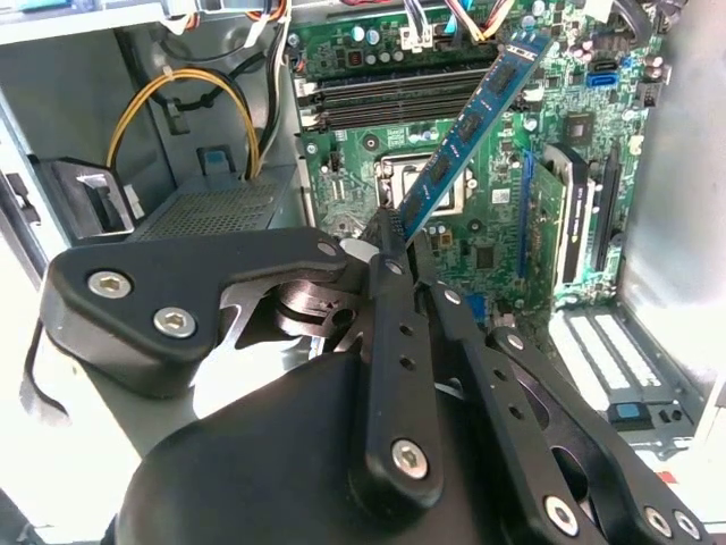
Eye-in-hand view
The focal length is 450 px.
Could you figure out which of the processor socket at x=398, y=178 and the point at x=406, y=303 is farther away? Answer in a sentence.
Answer: My answer is the processor socket at x=398, y=178.
Based on this photo, what's the distance between the processor socket at x=398, y=178 and the green motherboard at x=499, y=217 in centimetres? Tell me briefly.
Answer: Around 8.8cm, point to point.
Quick one: depth of the green motherboard at x=499, y=217 in centimetres? Tell me briefly.
Answer: Somewhere near 35.3cm.
Could you check which is nearer to the camera, the point at x=111, y=91 or the point at x=644, y=342? Answer in a sentence.
Answer: That would be the point at x=111, y=91.
How far apart, point to point, are the point at x=111, y=91 and the point at x=644, y=342 in centimetres? Tell me briefly.
Answer: Somewhere around 41.8cm.
Can you tell how far the point at x=449, y=510 is from the camera in centimetres? Answer in a sentence.
Answer: I'd estimate 6.9cm.
Depth estimate for the point at x=219, y=136, please. Give it in centimetres. Tell me briefly.
Answer: Depth: 33.6cm.
depth from camera for the point at x=89, y=212
Give it in centimetres. Tell me briefly.
Answer: Roughly 20.5cm.
